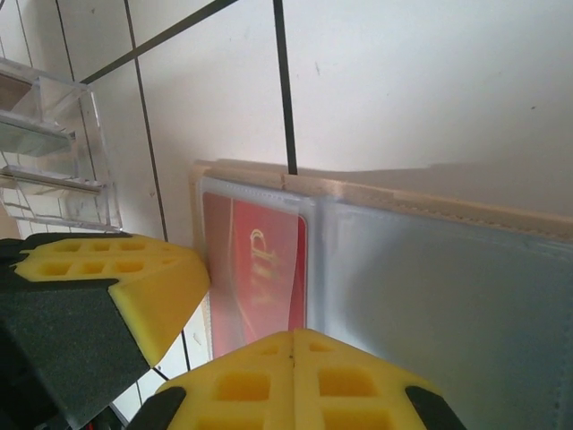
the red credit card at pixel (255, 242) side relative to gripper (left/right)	left
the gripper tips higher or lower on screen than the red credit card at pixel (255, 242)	lower
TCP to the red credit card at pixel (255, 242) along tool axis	0.04 m
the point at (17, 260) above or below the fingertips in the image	above
